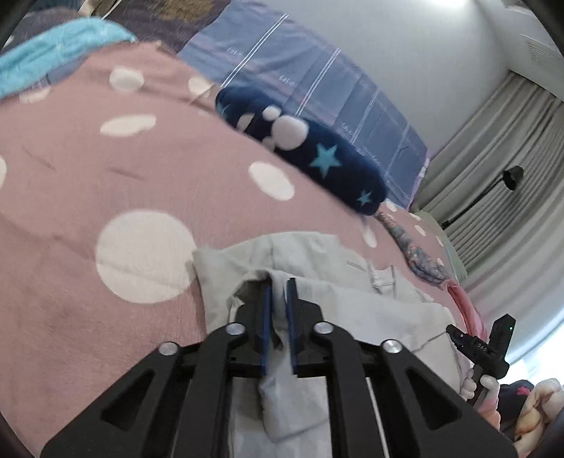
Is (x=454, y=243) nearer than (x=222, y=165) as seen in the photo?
No

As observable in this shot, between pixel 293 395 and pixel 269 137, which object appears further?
pixel 269 137

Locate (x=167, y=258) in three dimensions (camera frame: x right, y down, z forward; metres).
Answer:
(-0.069, 0.018, 0.121)

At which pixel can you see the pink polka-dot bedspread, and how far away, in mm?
[101, 175], 123 mm

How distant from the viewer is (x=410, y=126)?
3.525 feet

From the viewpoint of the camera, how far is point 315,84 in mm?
794

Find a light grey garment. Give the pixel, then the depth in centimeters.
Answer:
(319, 283), 16.7 centimeters

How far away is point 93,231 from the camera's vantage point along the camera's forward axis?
97 millimetres

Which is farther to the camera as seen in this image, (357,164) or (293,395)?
(357,164)

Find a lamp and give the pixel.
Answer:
[512, 177]

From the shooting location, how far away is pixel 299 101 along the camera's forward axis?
31.03 inches

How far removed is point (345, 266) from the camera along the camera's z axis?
0.748 ft

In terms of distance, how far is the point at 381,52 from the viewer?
2.737 feet

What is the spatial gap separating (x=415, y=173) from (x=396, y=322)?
4.251 feet

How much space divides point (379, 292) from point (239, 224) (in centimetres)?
19.0

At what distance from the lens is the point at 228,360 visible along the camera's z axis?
6.4cm

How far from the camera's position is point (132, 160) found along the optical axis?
0.152m

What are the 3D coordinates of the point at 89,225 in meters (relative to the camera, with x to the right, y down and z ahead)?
(-0.116, -0.002, 0.097)

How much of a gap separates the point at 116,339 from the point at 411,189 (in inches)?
57.82

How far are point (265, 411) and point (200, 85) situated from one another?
0.559 m
